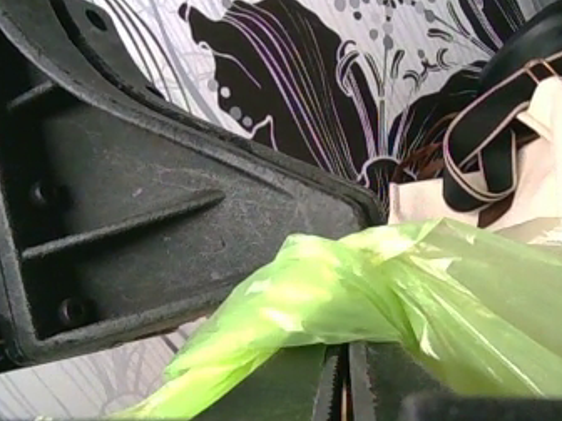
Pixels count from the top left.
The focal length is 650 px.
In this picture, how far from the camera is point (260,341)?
10.5 centimetres.
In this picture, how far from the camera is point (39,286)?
15.6 centimetres.
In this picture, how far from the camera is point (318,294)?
10.9 centimetres.
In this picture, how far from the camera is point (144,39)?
64.9 centimetres.
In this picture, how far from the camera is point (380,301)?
11.2 centimetres.
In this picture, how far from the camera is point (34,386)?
64.4 centimetres.
